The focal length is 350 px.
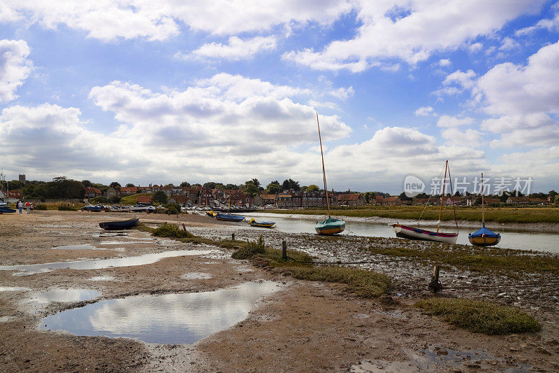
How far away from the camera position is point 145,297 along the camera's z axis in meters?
13.5

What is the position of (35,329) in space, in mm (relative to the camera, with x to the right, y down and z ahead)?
(-6569, 3864, 9562)

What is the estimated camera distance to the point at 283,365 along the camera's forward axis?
7.89m

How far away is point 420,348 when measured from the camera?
8.91 metres

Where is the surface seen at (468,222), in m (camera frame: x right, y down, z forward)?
(37.13, 7.00, 69.62)

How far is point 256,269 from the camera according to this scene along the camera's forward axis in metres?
20.0

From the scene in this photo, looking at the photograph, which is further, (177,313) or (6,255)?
(6,255)

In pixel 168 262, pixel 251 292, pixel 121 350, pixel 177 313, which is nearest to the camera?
pixel 121 350

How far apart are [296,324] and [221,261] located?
12.5 m

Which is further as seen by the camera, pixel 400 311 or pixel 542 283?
pixel 542 283

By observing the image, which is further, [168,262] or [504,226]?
[504,226]

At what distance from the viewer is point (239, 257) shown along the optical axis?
23.7 m

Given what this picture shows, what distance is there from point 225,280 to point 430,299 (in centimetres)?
889

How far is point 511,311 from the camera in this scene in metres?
10.9

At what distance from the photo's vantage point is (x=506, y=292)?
14.5 metres

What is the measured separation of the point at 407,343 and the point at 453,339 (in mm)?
1352

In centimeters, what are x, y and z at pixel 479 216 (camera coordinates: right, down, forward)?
(3985, 598, 7056)

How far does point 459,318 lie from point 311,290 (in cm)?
601

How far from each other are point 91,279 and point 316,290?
33.1ft

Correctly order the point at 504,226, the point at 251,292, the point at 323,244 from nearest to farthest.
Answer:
the point at 251,292, the point at 323,244, the point at 504,226

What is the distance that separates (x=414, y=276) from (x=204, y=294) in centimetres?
1089

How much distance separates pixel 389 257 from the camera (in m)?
25.0

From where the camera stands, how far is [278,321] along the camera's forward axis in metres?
10.9
